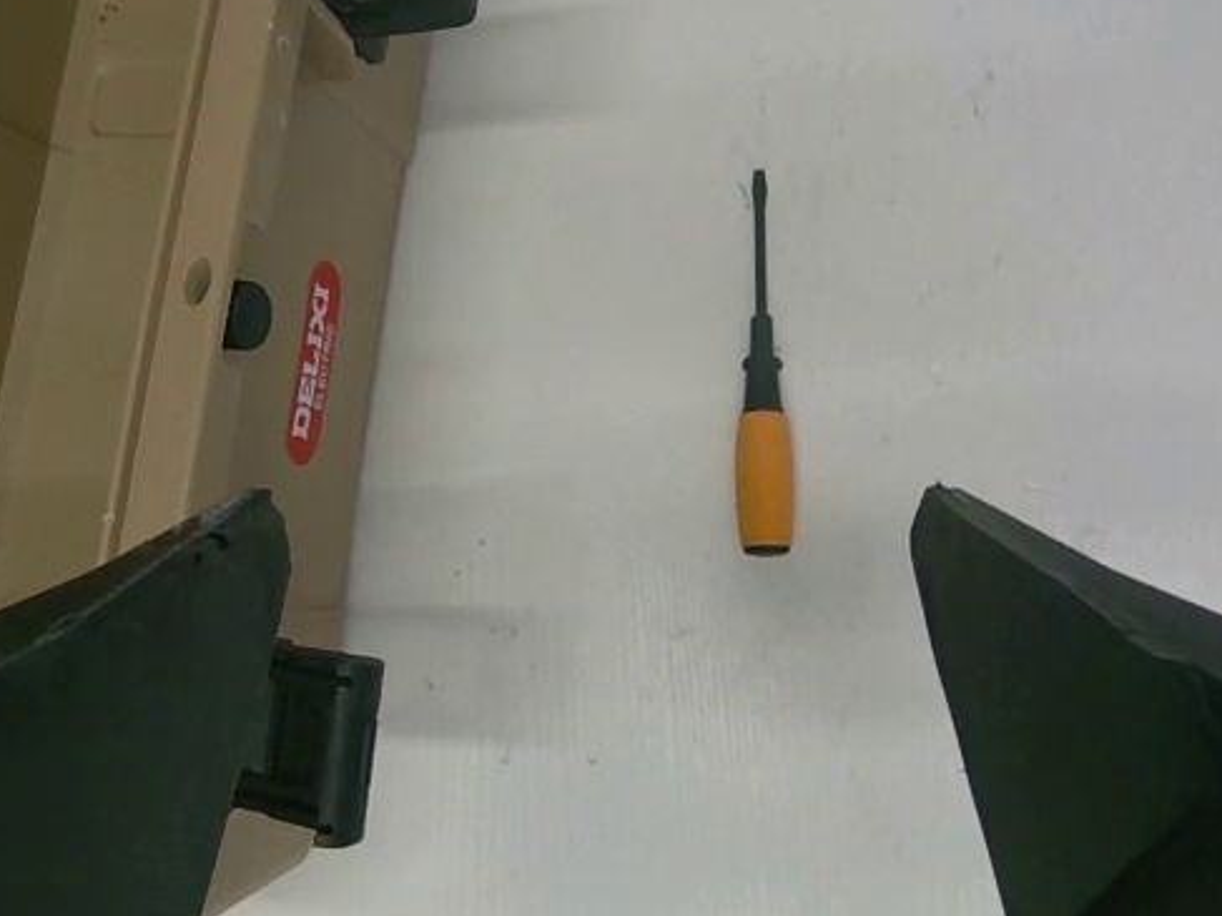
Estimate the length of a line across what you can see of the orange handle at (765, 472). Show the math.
Real size ~ 5.6 cm
Endpoints: (765, 410), (765, 555)
Apparent size = 555 - 410 = 145 px
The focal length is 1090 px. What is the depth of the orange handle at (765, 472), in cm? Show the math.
Depth = focal length * real size / apparent size = 1090 * 5.6 / 145 = 42.1 cm
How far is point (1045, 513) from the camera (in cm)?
40.9
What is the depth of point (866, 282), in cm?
44.1
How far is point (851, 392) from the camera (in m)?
0.43
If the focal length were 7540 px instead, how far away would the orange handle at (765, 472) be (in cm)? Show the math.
Depth = focal length * real size / apparent size = 7540 * 5.6 / 145 = 291.2 cm
